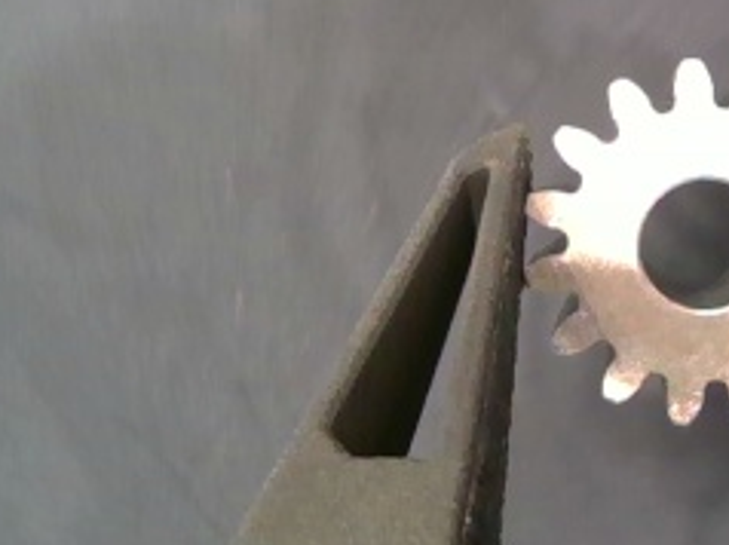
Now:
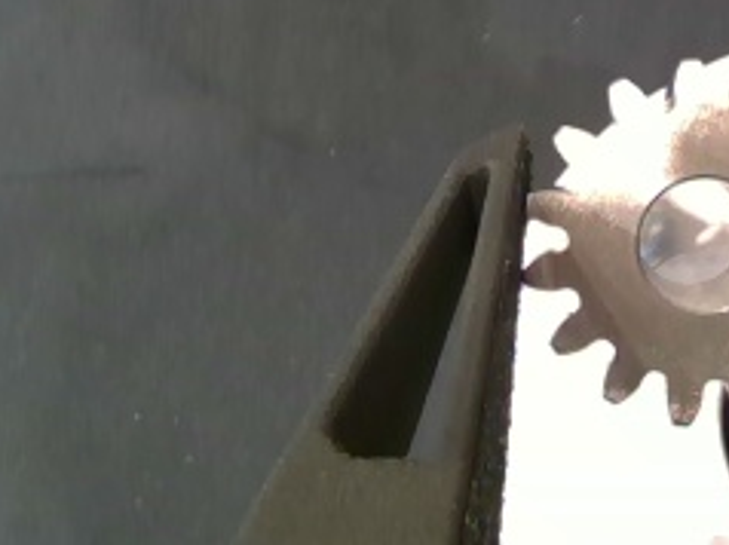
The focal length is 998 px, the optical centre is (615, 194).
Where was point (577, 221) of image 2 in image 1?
moved
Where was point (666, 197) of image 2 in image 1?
moved
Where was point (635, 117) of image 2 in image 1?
moved
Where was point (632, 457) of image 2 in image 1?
out of view
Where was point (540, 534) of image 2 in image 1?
out of view
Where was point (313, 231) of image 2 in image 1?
out of view
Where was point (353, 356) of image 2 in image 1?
on the gripper
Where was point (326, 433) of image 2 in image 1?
on the gripper
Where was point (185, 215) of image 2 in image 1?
out of view
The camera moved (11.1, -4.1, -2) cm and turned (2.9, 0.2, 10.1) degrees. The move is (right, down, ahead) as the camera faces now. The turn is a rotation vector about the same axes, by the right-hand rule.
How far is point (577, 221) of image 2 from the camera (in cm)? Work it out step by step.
Same point in image 1: it moved, so can't triangulate
Depth ≈ 11.3 cm
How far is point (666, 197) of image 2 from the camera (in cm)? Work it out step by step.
Same point in image 1: it moved, so can't triangulate
Depth ≈ 11.7 cm
